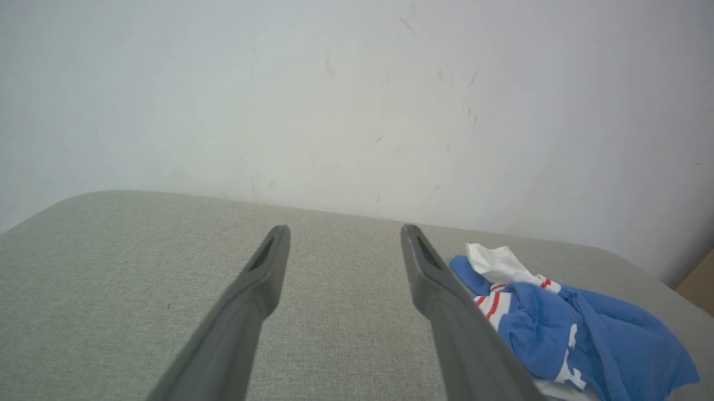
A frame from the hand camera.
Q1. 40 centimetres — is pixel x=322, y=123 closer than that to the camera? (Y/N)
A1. N.

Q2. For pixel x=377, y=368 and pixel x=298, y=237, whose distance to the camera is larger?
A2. The more distant is pixel x=298, y=237.

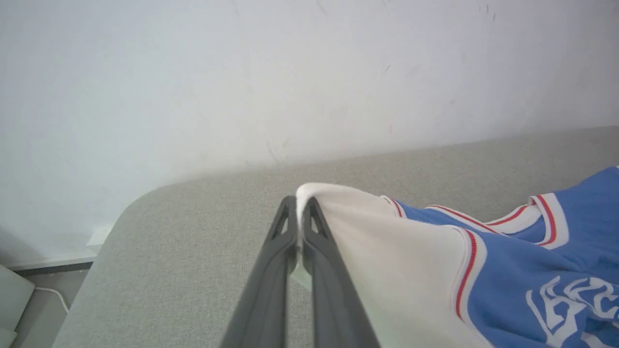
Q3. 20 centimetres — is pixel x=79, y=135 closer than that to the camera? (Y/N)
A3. N.

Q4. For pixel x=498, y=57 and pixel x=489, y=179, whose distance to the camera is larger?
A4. The more distant is pixel x=498, y=57.

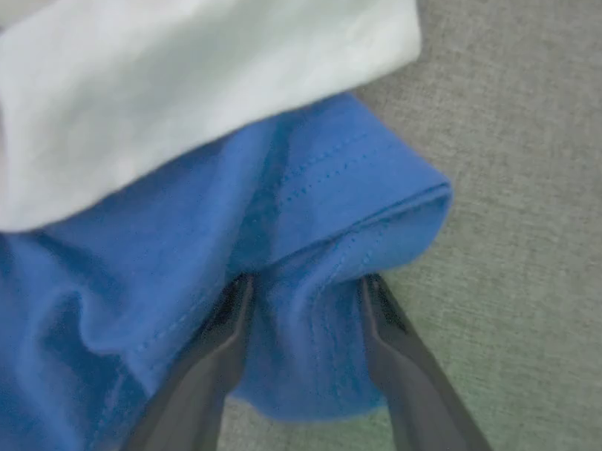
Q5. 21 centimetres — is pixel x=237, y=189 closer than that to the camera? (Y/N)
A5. Y.

